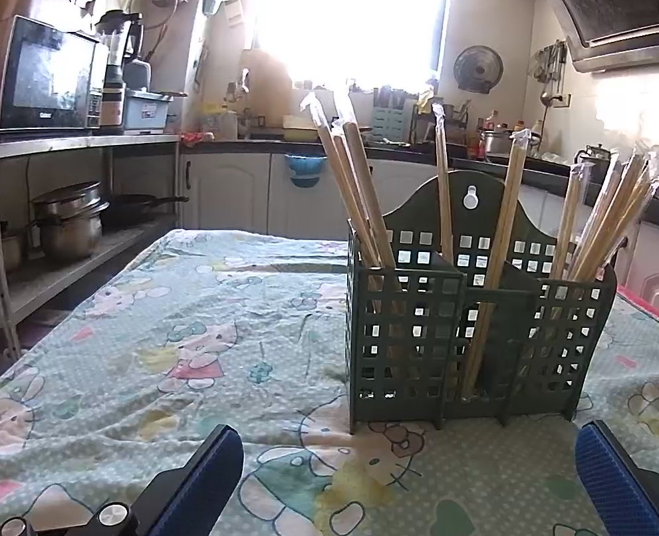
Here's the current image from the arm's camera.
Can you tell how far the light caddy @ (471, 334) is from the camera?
251mm
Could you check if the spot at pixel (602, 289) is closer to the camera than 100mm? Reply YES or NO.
NO
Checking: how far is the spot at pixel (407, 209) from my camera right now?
284mm
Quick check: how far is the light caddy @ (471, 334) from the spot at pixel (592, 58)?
1798mm
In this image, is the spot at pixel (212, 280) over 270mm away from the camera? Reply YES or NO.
YES
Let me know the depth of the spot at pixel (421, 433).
241mm
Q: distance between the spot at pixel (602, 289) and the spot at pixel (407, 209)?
146mm
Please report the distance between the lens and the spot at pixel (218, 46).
2078mm
